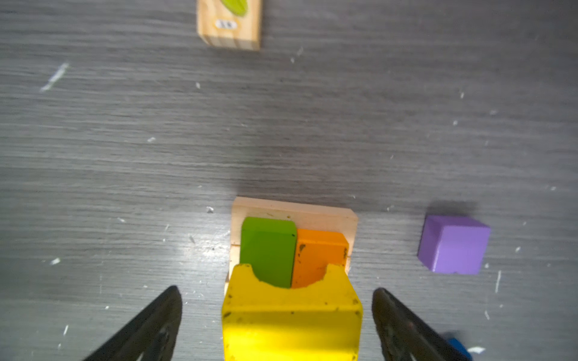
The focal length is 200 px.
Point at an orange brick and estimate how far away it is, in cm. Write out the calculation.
Location: (322, 250)
Endpoints: (294, 258), (345, 263)
Size in pixels = √((345 − 294)² + (263 − 258)²) = 51 px
Physical size ≈ 2.8 cm
Distance = focal length × physical size / size in pixels = 200 × 2.8 / 51 = 11.0 cm
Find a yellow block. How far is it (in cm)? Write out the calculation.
Location: (280, 324)
Endpoints: (221, 312), (362, 312)
Size in pixels = 362 − 221 = 141 px
Physical size ≈ 5.7 cm
Distance = focal length × physical size / size in pixels = 200 × 5.7 / 141 = 8.1 cm
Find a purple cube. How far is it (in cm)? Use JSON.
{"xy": [454, 237], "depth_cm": 12.0}
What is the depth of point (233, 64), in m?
0.12
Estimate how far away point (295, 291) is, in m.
0.09
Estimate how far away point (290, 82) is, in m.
0.12
